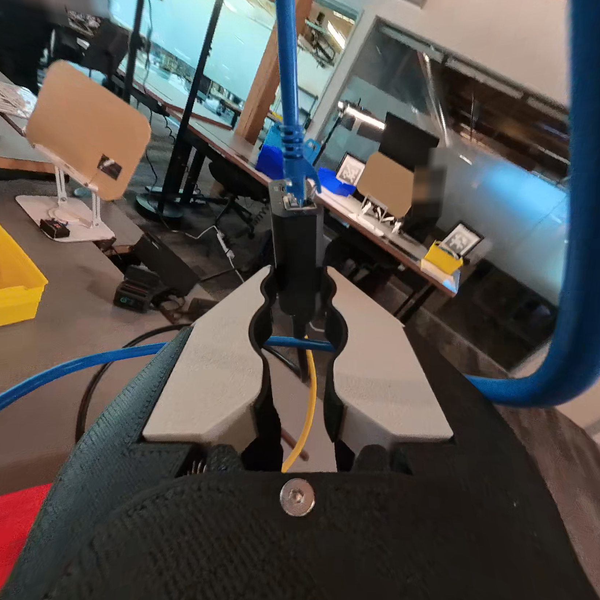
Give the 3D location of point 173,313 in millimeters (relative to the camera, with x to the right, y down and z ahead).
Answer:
(-335, 34, 777)

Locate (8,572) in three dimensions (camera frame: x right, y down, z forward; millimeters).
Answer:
(-333, 310, 341)

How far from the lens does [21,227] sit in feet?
2.46

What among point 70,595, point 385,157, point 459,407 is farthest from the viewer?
point 385,157

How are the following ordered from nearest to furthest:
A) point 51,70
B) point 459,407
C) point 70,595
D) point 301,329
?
point 70,595, point 459,407, point 301,329, point 51,70

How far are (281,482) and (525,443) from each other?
3287 mm

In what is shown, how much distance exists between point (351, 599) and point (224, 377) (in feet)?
0.17

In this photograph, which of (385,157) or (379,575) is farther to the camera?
(385,157)

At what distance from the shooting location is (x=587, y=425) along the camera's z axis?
333.2cm

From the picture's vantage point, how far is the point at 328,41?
11.970 ft

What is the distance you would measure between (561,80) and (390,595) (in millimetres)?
4158

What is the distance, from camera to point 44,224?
761mm

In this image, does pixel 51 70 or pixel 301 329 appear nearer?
pixel 301 329

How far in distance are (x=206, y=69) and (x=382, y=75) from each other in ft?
8.63

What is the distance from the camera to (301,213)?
11.6 cm

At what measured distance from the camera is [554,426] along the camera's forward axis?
3037mm

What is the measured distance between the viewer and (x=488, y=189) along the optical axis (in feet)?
10.57

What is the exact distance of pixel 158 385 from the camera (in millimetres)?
75

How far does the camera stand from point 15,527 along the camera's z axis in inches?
13.55

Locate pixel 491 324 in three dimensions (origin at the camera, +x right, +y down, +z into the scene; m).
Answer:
(2.318, 0.291, 3.558)

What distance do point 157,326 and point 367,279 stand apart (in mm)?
1876

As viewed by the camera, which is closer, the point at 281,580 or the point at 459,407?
the point at 281,580

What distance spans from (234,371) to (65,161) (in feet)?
3.22
